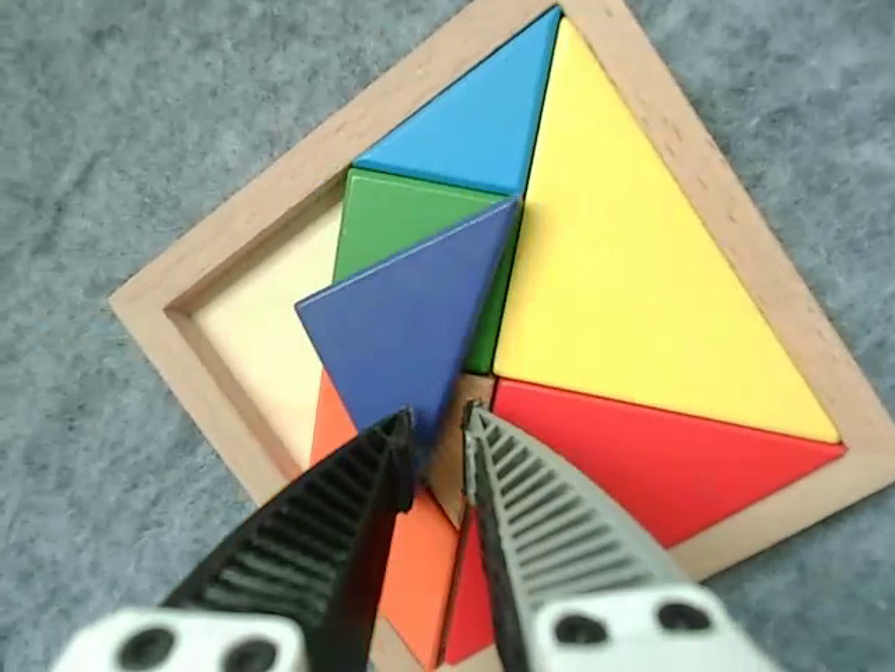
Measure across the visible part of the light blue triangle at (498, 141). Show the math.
Real size ~ 2.2 cm
Opposite edges: (454, 84), (525, 176)
Size in pixels = sqrt((525 - 454)**2 + (176 - 84)**2) = 116 px
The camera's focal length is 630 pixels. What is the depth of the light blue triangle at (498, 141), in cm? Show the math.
Distance = focal length * real size / size in pixels = 630 * 2.2 / 116 = 11.9 cm
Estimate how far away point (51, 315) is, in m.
0.15
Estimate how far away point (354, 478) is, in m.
0.11
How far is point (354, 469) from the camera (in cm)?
10.8
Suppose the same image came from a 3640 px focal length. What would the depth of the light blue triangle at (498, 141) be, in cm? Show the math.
Distance = focal length * real size / size in pixels = 3640 * 2.2 / 116 = 69.0 cm
